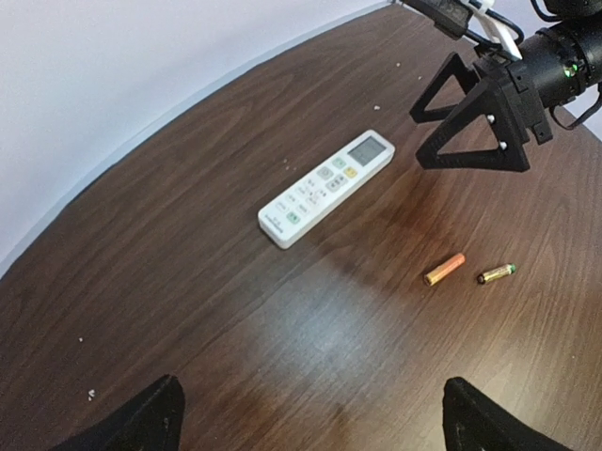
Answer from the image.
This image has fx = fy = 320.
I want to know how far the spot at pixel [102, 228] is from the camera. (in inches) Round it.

Relative to the camera, the spot at pixel [102, 228] sits at a depth of 10 inches.

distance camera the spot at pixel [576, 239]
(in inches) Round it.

From where the picture was taken, the spot at pixel [576, 239] is about 12 inches away.

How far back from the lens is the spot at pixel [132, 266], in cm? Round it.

From the viewpoint of this photo, the spot at pixel [132, 266] is 25 centimeters away.

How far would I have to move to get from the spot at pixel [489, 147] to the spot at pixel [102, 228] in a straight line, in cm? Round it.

In the real scene, the spot at pixel [489, 147] and the spot at pixel [102, 228] are separated by 44 centimeters, point to point.

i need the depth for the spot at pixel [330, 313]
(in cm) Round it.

The distance from the camera to the spot at pixel [330, 313] is 25 centimeters.

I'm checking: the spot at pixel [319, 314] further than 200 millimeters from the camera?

yes

